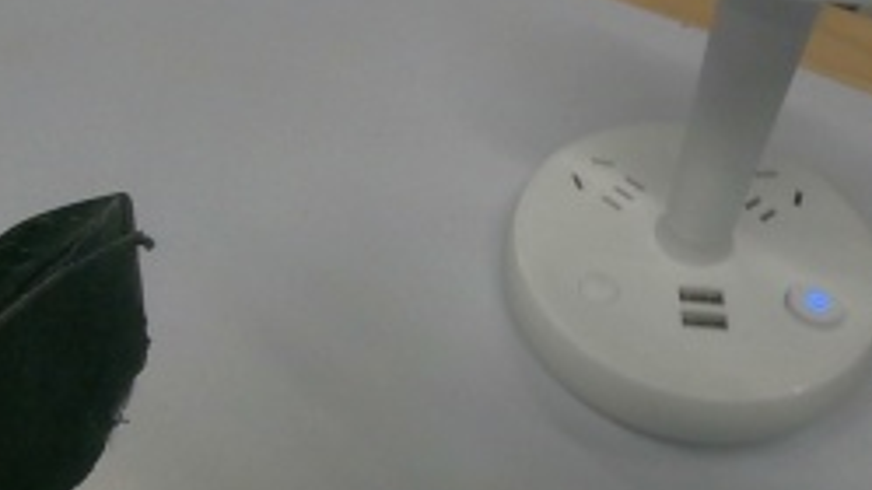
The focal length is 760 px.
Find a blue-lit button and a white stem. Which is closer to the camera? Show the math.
Blue-lit button: at (814, 302), depth ≈ 22.3 cm
White stem: at (761, 22), depth ≈ 17.8 cm
Compare the depths: 17.8 < 22.3
Closer to the camera: white stem
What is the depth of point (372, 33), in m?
0.381
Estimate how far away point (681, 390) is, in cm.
20.7
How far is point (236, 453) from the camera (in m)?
0.226
